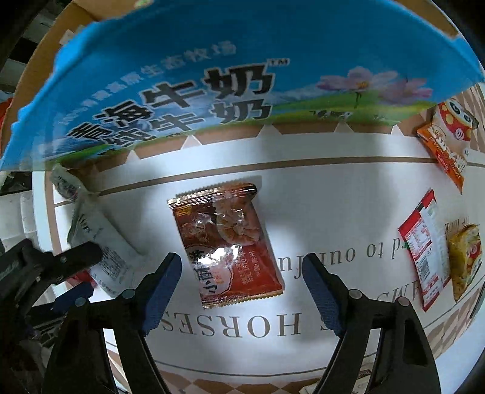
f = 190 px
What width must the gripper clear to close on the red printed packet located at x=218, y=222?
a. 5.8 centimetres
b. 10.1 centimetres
a
